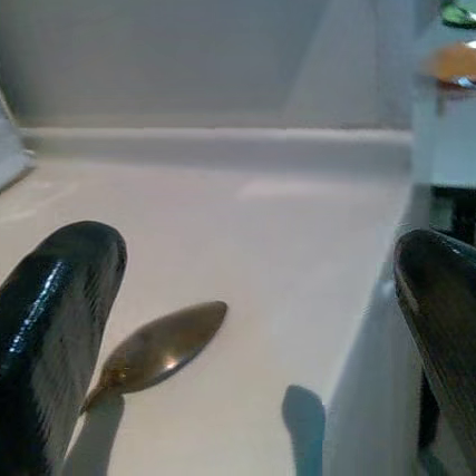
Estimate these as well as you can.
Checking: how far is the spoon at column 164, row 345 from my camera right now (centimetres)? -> 21.3
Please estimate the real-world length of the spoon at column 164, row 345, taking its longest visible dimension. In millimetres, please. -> 69
